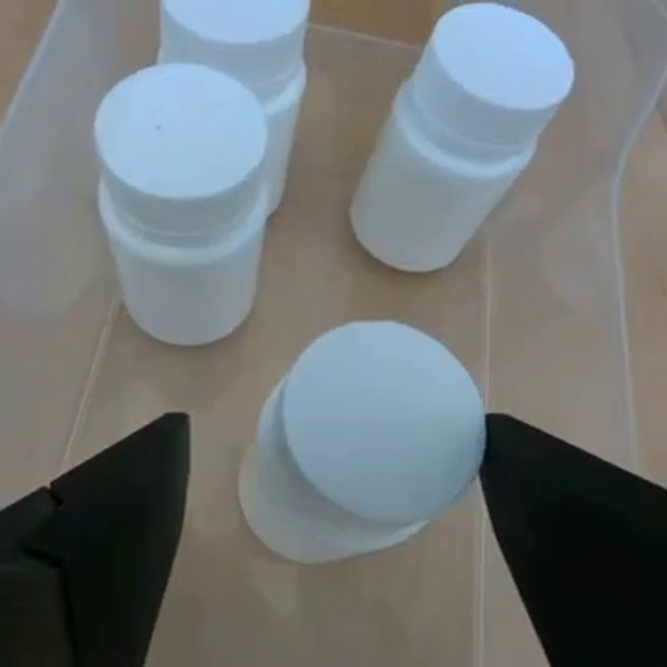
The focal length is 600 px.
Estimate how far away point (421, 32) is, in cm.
26.0
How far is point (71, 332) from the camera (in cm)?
18.1
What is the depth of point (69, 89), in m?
0.221
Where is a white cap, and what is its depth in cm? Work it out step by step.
Location: (491, 76)
Opposite edges: (429, 45), (556, 108)
Size in pixels = sqrt((556 - 429)^2 + (108 - 45)^2) = 142 px
True size ≈ 3.4 cm
Depth = focal length * true size / size in pixels = 600 * 3.4 / 142 = 14.4 cm
